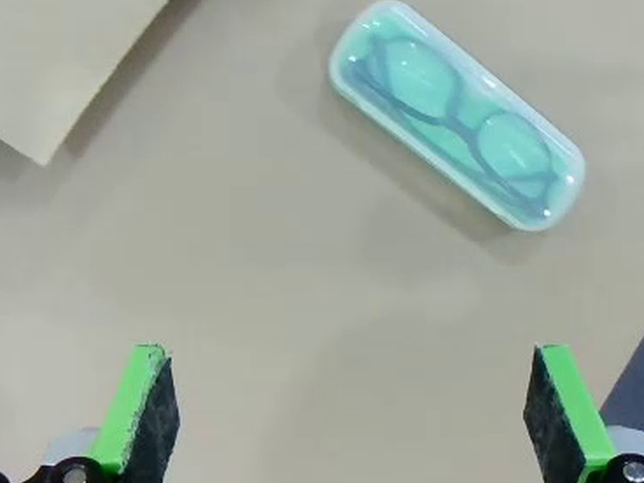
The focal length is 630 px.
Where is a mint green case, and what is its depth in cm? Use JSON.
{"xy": [394, 67], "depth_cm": 33.5}
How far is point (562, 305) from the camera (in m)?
0.382
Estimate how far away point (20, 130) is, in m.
0.276
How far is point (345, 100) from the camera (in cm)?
35.2
